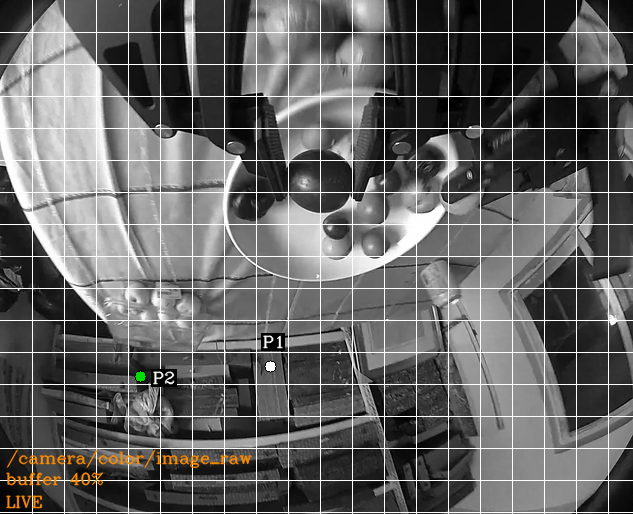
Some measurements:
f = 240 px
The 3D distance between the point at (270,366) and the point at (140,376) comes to 0.701 m.
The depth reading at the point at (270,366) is 1.181 m.
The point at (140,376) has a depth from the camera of 0.820 m.
